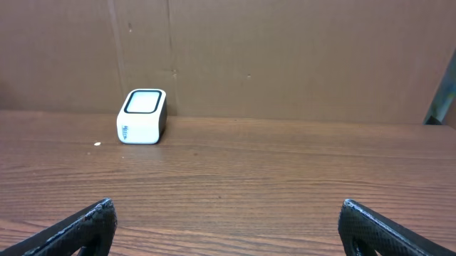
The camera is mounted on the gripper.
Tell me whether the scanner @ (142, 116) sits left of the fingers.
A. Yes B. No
A
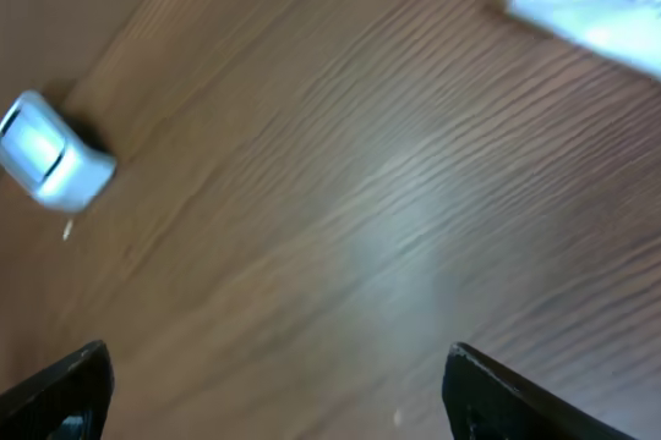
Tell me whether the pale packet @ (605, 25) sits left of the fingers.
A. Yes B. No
B
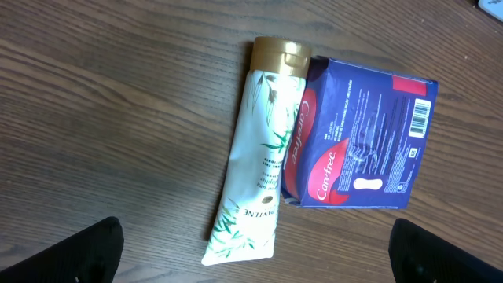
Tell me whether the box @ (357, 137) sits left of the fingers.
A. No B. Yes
A
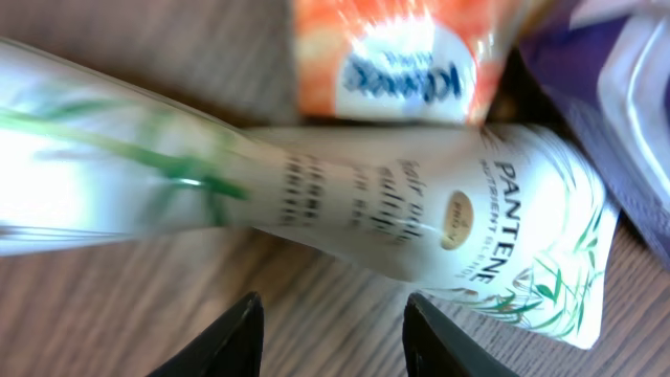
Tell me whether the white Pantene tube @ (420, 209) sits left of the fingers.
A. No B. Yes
A
